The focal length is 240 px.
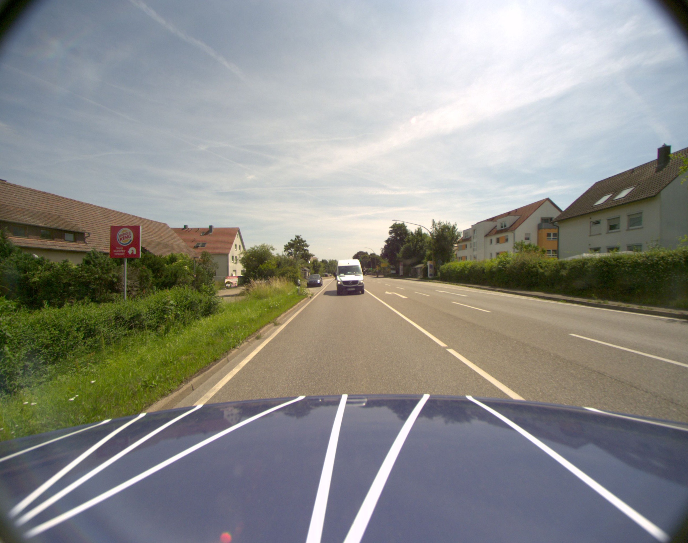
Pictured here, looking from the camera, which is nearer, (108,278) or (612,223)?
(108,278)

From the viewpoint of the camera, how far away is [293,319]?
883 centimetres

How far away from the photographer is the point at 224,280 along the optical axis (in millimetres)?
39783

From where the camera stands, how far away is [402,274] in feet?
187

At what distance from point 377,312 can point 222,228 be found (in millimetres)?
52080

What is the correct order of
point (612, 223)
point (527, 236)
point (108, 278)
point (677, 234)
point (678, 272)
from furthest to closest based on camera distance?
point (527, 236) → point (612, 223) → point (677, 234) → point (108, 278) → point (678, 272)

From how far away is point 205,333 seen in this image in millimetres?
6491

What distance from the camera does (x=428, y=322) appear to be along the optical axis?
304 inches

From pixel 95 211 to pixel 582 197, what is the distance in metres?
58.0

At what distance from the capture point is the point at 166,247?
109 ft

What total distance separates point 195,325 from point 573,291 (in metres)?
16.5

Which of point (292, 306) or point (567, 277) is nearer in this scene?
point (292, 306)

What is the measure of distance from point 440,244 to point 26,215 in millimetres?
44880

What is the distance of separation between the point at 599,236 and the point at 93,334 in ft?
124

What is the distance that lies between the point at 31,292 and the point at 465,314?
24302mm

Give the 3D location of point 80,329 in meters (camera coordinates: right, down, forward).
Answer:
(-5.86, 1.21, 5.34)

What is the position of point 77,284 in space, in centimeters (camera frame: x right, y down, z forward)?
(-1669, 61, 1503)

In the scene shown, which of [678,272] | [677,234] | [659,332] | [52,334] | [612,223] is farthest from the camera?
[612,223]

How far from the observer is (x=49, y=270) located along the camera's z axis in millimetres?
15097

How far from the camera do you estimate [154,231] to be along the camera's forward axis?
115 feet

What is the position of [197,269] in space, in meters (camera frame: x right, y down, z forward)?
(-15.65, -0.53, 25.56)

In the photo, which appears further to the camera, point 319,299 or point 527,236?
point 527,236

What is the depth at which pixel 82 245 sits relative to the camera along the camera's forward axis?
22.5 metres
